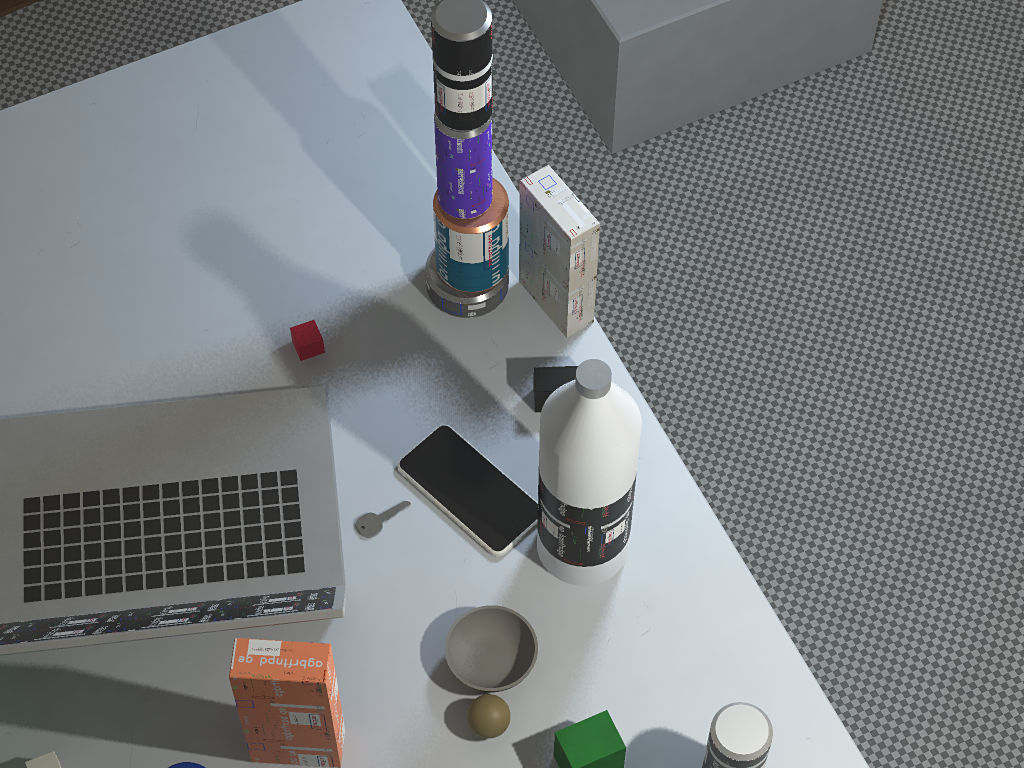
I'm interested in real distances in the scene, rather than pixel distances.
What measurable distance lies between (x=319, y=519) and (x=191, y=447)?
0.495ft

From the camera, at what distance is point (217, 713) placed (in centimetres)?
198.8

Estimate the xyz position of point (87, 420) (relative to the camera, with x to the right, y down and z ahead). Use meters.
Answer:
(-0.417, 0.036, 2.135)

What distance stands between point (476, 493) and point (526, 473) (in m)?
0.056

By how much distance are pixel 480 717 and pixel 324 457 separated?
322 mm

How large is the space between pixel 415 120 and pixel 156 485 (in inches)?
20.27

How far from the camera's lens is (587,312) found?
7.169 feet

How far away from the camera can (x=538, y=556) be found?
2072mm

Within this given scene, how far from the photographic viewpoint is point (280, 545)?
6.768 feet

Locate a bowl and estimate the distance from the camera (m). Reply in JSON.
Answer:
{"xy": [491, 648], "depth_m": 2.018}

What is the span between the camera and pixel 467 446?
2.125 metres

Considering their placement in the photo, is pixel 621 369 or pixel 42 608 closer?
pixel 42 608

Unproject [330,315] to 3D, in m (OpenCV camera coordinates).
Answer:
(-0.185, -0.070, 2.214)

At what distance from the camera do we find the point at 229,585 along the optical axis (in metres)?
2.042

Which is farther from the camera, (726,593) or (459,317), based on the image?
(459,317)

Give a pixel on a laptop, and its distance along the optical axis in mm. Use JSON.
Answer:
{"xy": [168, 520], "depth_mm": 2077}

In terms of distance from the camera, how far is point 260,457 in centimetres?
211.4

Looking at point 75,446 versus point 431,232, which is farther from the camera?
point 431,232

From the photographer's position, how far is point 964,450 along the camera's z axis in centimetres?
293.4
